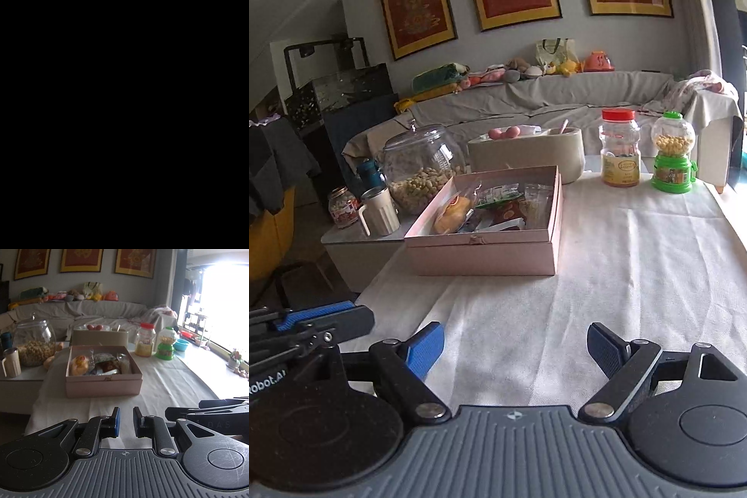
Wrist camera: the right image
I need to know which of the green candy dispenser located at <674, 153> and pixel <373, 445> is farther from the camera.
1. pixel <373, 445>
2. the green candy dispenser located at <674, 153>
2
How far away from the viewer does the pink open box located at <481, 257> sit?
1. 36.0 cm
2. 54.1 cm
1
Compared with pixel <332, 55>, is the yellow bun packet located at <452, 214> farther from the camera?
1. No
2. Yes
1
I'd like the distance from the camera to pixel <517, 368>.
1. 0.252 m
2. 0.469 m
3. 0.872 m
1
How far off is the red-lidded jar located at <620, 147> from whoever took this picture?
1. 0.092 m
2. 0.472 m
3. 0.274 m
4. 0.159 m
2
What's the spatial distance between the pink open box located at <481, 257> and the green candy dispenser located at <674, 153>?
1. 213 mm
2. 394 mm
2
